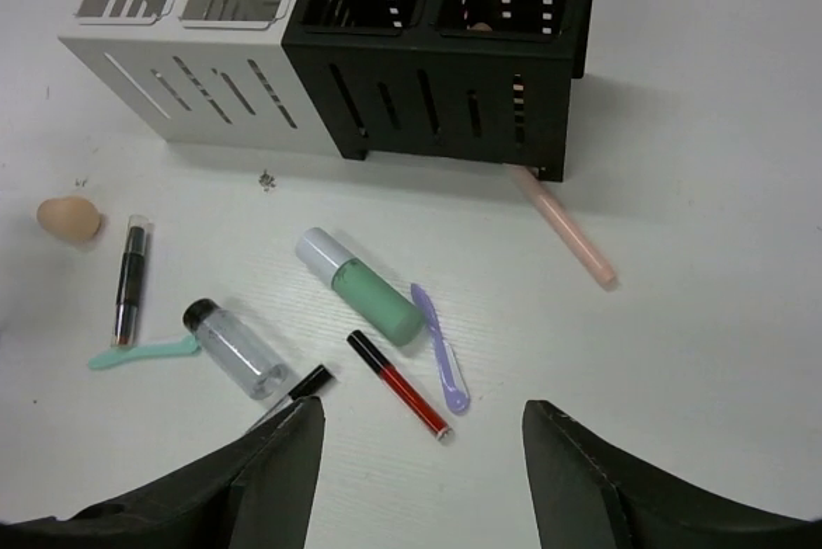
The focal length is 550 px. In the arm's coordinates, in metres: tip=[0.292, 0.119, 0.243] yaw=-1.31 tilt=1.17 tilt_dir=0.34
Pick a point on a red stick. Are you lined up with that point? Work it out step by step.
Red stick: at (397, 382)
Going straight down, the gripper lands at: (490, 471)
Error right in the picture ≈ -0.064 m
Error up in the picture ≈ 0.063 m
Picture right, in the arm's axes = (cos(yaw), sin(yaw)) = (cos(-1.31), sin(-1.31)) = (0.258, -0.966)
Picture up, in the arm's axes = (-sin(yaw), cos(yaw)) = (0.966, 0.258)
Move = error right * picture right + error up * picture up = -0.064 * (0.258, -0.966) + 0.063 * (0.966, 0.258) = (0.044, 0.078) m
New position = tip + move = (0.292, 0.119) + (0.044, 0.078) = (0.336, 0.197) m
Length of the move = sqrt(0.044^2 + 0.078^2) = 0.090 m
Lined up (within 0.02 m)? 0.090 >= 0.02, so no
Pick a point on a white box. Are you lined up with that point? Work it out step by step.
White box: at (187, 69)
Going straight down, the gripper lands at: (490, 471)
Error right in the picture ≈ -0.208 m
Error up in the picture ≈ 0.287 m
Picture right, in the arm's axes = (cos(yaw), sin(yaw)) = (cos(-1.31), sin(-1.31)) = (0.258, -0.966)
Picture up, in the arm's axes = (-sin(yaw), cos(yaw)) = (0.966, 0.258)
Move = error right * picture right + error up * picture up = -0.208 * (0.258, -0.966) + 0.287 * (0.966, 0.258) = (0.224, 0.275) m
New position = tip + move = (0.292, 0.119) + (0.224, 0.275) = (0.516, 0.394) m
Length of the move = sqrt(0.224^2 + 0.275^2) = 0.355 m
Lined up (within 0.02 m)? 0.355 >= 0.02, so no
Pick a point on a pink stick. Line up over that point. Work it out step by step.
Pink stick: at (566, 230)
Going straight down, the gripper lands at: (490, 471)
Error right in the picture ≈ 0.062 m
Error up in the picture ≈ 0.173 m
Picture right, in the arm's axes = (cos(yaw), sin(yaw)) = (cos(-1.31), sin(-1.31)) = (0.258, -0.966)
Picture up, in the arm's axes = (-sin(yaw), cos(yaw)) = (0.966, 0.258)
Move = error right * picture right + error up * picture up = 0.062 * (0.258, -0.966) + 0.173 * (0.966, 0.258) = (0.183, -0.015) m
New position = tip + move = (0.292, 0.119) + (0.183, -0.015) = (0.475, 0.104) m
Length of the move = sqrt(0.183^2 + (-0.015)^2) = 0.184 m
Lined up before moving (within 0.02 m)? 0.184 >= 0.02, so no
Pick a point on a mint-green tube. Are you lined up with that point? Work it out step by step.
Mint-green tube: at (362, 287)
Going straight down, the gripper lands at: (490, 471)
Error right in the picture ≈ -0.086 m
Error up in the picture ≈ 0.131 m
Picture right, in the arm's axes = (cos(yaw), sin(yaw)) = (cos(-1.31), sin(-1.31)) = (0.258, -0.966)
Picture up, in the arm's axes = (-sin(yaw), cos(yaw)) = (0.966, 0.258)
Move = error right * picture right + error up * picture up = -0.086 * (0.258, -0.966) + 0.131 * (0.966, 0.258) = (0.104, 0.117) m
New position = tip + move = (0.292, 0.119) + (0.104, 0.117) = (0.396, 0.236) m
Length of the move = sqrt(0.104^2 + 0.117^2) = 0.157 m
Lined up (within 0.02 m)? 0.157 >= 0.02, so no
